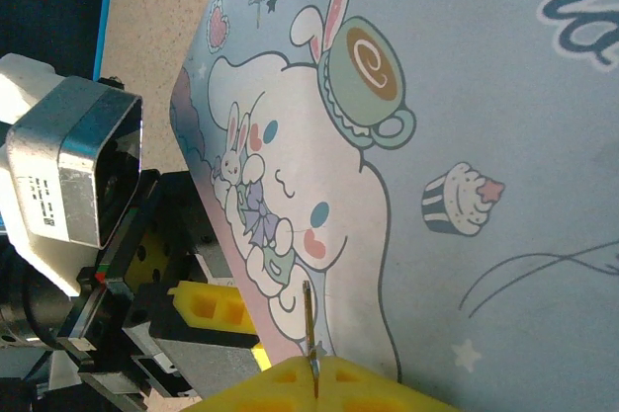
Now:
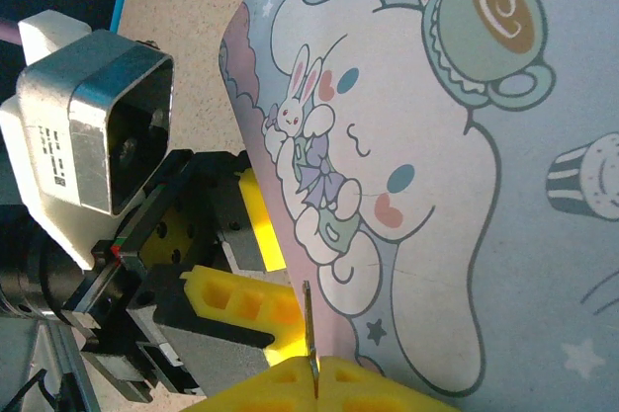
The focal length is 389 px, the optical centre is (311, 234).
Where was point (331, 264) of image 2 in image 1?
moved
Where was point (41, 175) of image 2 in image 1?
moved
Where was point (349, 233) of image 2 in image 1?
moved
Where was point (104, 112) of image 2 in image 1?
moved
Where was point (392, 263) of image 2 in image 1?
moved
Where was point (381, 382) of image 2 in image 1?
on the gripper
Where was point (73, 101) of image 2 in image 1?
moved
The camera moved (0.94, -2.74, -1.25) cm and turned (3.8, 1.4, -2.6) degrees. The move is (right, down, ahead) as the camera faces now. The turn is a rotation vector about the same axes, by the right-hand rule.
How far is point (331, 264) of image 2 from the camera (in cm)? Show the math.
Same point in image 1: it moved, so can't triangulate
Depth ≈ 10.1 cm
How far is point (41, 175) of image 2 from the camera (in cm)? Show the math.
Same point in image 1: it moved, so can't triangulate
Depth ≈ 11.1 cm
